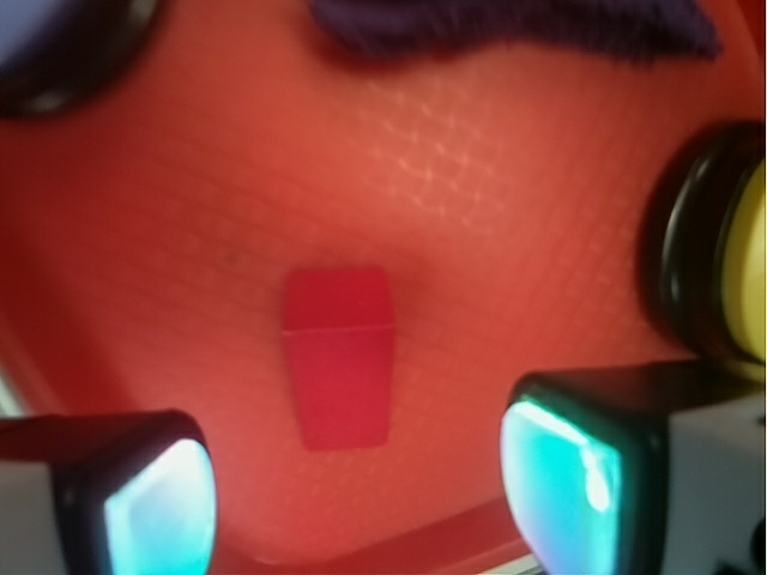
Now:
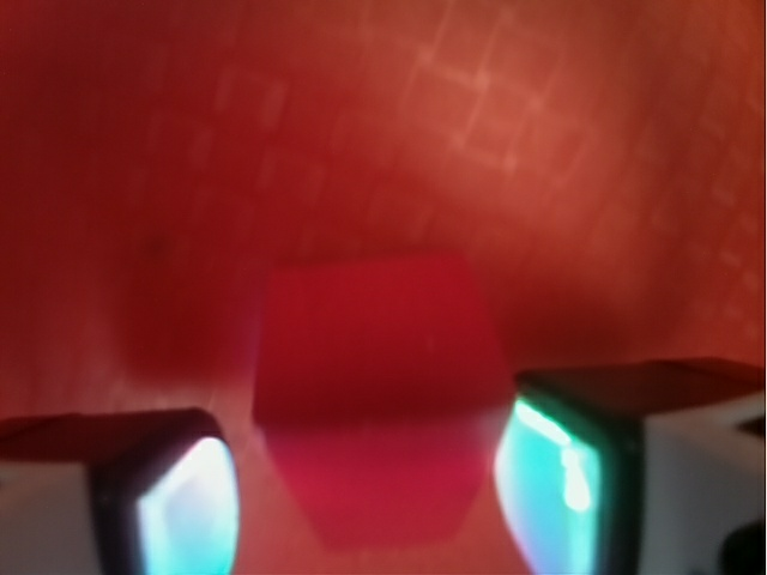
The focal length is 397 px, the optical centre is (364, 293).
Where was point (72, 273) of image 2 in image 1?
[181, 269]
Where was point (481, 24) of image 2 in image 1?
[396, 162]
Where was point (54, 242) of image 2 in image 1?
[175, 251]
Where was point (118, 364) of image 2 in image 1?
[196, 322]
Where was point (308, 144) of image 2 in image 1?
[312, 213]
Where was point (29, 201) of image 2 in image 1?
[164, 229]
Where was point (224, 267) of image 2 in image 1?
[264, 271]
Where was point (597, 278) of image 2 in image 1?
[461, 288]
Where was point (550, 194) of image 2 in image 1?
[432, 243]
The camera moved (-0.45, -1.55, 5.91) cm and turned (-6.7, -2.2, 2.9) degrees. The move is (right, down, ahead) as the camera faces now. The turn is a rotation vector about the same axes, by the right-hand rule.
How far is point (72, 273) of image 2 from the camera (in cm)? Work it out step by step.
In image 1: (181, 269)
Lens distortion: too large to triangulate
Depth ≈ 6.2 cm
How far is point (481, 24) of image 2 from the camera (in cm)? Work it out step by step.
In image 1: (396, 162)
Lens distortion: too large to triangulate
Depth ≈ 5.3 cm
